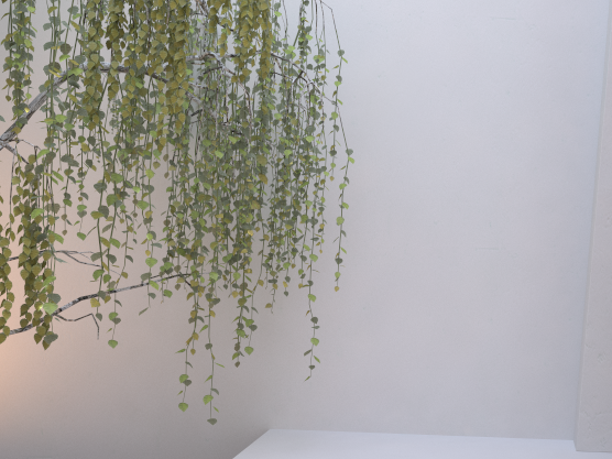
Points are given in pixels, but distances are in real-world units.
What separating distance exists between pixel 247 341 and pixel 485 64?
1375 mm

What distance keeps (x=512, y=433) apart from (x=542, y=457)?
323mm

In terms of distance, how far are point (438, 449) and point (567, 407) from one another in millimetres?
547

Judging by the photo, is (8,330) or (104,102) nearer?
(8,330)

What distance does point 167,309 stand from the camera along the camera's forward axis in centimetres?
384

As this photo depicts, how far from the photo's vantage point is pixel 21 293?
3.94m

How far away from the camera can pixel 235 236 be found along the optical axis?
378cm

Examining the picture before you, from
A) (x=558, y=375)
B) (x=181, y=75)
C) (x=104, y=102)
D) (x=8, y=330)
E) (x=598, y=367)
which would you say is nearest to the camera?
(x=8, y=330)

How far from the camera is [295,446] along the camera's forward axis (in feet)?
11.4

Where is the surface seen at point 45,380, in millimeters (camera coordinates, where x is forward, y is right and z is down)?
(3928, -902, 569)

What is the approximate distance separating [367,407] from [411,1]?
1550 millimetres

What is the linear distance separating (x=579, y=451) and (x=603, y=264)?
2.34 feet

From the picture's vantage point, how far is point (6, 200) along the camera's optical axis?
13.0 ft

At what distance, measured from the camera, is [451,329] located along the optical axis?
361 cm

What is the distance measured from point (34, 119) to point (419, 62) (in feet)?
4.53

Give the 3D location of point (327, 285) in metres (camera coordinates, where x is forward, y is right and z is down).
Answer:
(3.71, 0.08, 0.21)

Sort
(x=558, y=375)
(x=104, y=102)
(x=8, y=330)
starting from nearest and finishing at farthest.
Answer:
1. (x=8, y=330)
2. (x=558, y=375)
3. (x=104, y=102)

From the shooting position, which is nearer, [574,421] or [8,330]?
[8,330]

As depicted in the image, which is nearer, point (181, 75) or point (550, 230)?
point (181, 75)

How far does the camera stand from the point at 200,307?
363 centimetres

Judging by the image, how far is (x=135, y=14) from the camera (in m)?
2.86

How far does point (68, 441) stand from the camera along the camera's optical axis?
154 inches

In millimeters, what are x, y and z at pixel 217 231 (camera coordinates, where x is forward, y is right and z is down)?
(2886, -236, 10)
